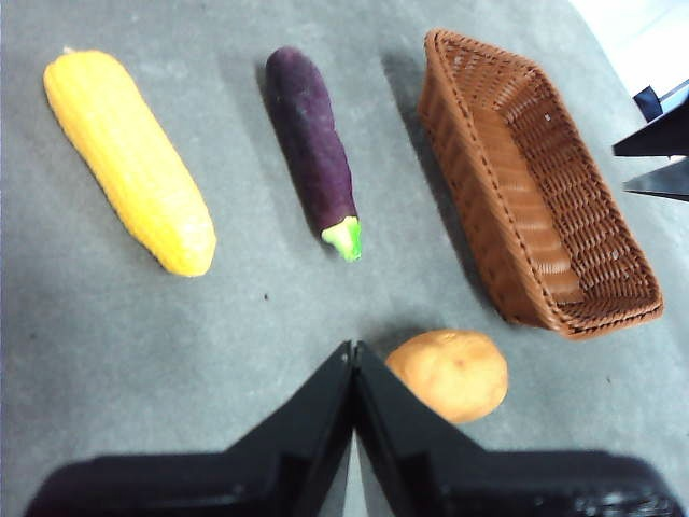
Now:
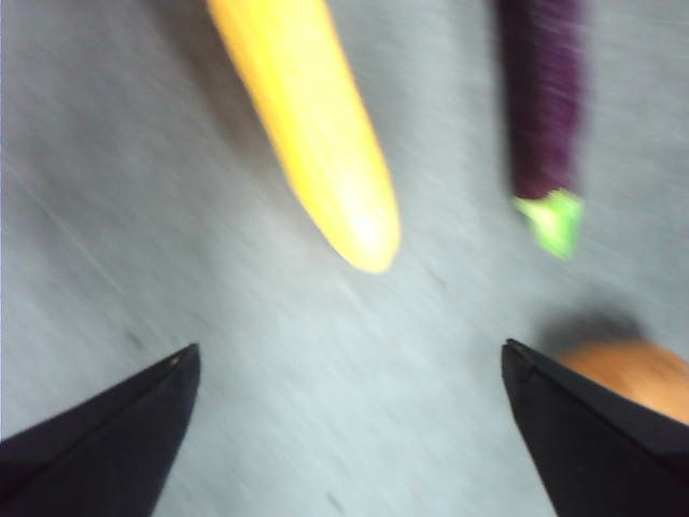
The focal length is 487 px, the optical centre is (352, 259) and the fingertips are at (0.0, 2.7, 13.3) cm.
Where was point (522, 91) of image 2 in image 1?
[303, 159]
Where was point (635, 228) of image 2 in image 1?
[414, 259]
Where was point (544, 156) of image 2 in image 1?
[329, 196]
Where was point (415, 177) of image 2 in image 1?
[236, 224]
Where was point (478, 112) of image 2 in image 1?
[277, 181]
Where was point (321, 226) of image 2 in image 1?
[148, 240]
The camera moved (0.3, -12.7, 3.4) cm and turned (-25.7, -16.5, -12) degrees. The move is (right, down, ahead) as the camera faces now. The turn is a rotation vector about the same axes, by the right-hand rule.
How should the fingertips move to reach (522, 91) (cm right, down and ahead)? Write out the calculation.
Same point in image 1: (303, 159)
Lens distortion: small
With the camera's turn undone = (303, 159) rotated by (25.7, 16.5, 12) degrees = (507, -112)
Parallax in y = -112 − 91 = -203 px
Pixels from centre = -112 − 259 = -371 px
Depth = (focal length × move down − pixels from centre × move ahead) / parallax = (487 × (-12.7) − (-371) × 3.4) / (-203) = (-6184.9 − (-1261.4)) / (-203) = -4923.5 / (-203) = 24.3 cm
Right of the camera = (x − centre x) × depth / focal length = (522 − 352) × 24.3 / 487 = 8.5 cm
Down from the camera = (y − centre y) × depth / focal length = (91 − 259) × 24.3 / 487 = -8.4 cm
Offset = (right, down, depth) − fingertips = (8.5, -8.4, 24.3) − (0.0, 2.7, 13.3) = (8.5, -11.1, 11.0) cm
Between the fingers? no
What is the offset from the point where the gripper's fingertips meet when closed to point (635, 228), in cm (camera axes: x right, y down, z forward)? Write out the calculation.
Same point in image 1: (414, 259)
Lens distortion: small
With the camera's turn undone = (414, 259) rotated by (25.7, 16.5, 12) degrees = (608, 47)
Parallax in y = 47 − 228 = -181 px
Pixels from centre = 47 − 259 = -212 px
Depth = (focal length × move down − pixels from centre × move ahead) / parallax = (487 × (-12.7) − (-212) × 3.4) / (-181) = (-6184.9 − (-720.8)) / (-181) = -5464.1 / (-181) = 30.2 cm
Right of the camera ≈ 17.4 cm
Down from the camera ≈ -1.9 cm
Offset = (right, down, depth) − fingertips = (17.4, -1.9, 30.2) − (0.0, 2.7, 13.3) = (17.4, -4.6, 16.9) cm
Between the fingers? no
